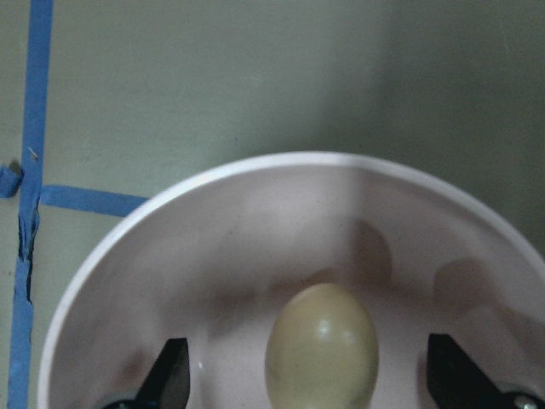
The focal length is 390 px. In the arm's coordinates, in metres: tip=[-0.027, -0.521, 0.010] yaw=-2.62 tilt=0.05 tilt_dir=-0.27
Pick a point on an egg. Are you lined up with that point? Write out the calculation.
Egg: at (321, 348)
Spot straight below the gripper: (305, 347)
Gap right in the image: about 0.005 m
Gap up in the image: about 0.009 m
Image right, in the arm's axes = (cos(yaw), sin(yaw)) = (cos(-2.62), sin(-2.62)) = (-0.867, -0.498)
Image up, in the arm's axes = (-sin(yaw), cos(yaw)) = (0.498, -0.867)
Move = gap right * image right + gap up * image up = 0.005 * (-0.867, -0.498) + 0.009 * (0.498, -0.867) = (0.000, -0.010) m
Goal = tip + move = (-0.027, -0.521) + (0.000, -0.010) = (-0.027, -0.531) m
Distance to move = sqrt(0.000^2 + (-0.010)^2) = 0.010 m
Lined up (within 0.02 m)? 0.010 < 0.02, so yes
